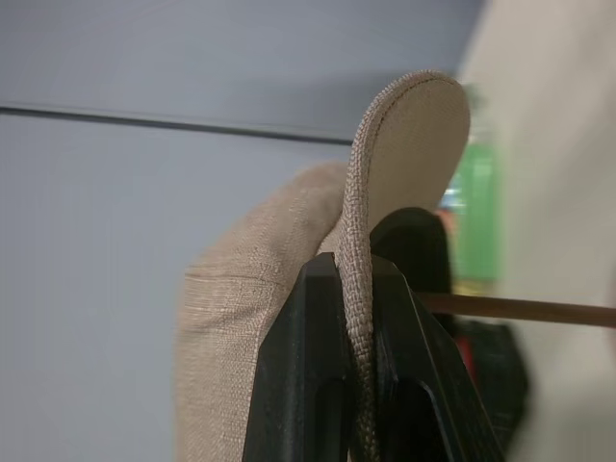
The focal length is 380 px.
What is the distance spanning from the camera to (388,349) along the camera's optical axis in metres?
0.06

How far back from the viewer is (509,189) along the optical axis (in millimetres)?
457

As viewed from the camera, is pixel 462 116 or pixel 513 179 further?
pixel 513 179

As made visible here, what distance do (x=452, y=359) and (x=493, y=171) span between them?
1.639ft

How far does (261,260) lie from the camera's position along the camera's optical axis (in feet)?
0.38

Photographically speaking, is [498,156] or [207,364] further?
[498,156]

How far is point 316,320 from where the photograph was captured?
6.3cm

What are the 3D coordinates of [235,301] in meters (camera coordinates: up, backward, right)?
(-0.020, -0.108, -0.021)

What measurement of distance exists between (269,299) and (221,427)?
35 millimetres

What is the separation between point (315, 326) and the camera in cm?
6.2

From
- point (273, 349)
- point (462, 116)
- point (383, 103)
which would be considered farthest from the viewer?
point (462, 116)

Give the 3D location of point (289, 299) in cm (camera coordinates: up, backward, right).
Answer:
(-1.2, -7.1, -0.4)

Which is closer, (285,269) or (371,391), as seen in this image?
(371,391)

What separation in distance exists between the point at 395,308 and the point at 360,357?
10 mm

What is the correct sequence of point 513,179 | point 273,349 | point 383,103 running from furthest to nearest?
point 513,179 > point 383,103 > point 273,349

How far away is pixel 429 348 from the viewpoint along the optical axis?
61mm

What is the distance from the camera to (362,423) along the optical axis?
0.202ft

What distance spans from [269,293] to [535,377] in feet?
1.25

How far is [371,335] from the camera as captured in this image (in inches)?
2.58

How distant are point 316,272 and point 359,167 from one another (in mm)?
24

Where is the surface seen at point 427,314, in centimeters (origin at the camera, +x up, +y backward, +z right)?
(-1.5, -6.9, 2.2)

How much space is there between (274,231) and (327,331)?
7.0cm

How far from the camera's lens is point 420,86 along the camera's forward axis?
10.0cm
